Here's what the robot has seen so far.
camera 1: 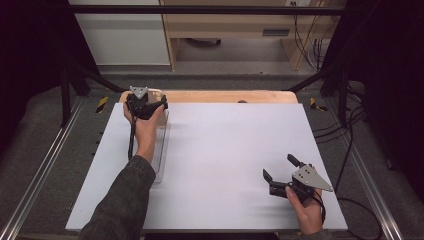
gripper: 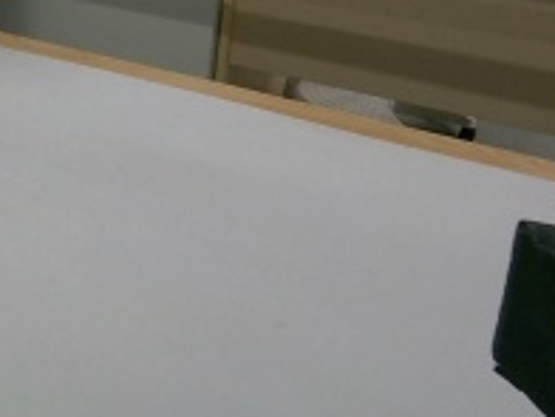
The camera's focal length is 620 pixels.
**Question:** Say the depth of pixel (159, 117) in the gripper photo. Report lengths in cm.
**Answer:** 41.7 cm

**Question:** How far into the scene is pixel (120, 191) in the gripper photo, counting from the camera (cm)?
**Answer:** 32.0 cm

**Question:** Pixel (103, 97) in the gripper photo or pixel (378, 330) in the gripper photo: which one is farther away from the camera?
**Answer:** pixel (103, 97) in the gripper photo

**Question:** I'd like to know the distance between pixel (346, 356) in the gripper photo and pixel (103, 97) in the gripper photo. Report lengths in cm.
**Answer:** 28.1 cm

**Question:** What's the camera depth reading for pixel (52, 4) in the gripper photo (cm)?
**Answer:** 165.4 cm

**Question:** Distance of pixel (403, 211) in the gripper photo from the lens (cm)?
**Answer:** 35.1 cm

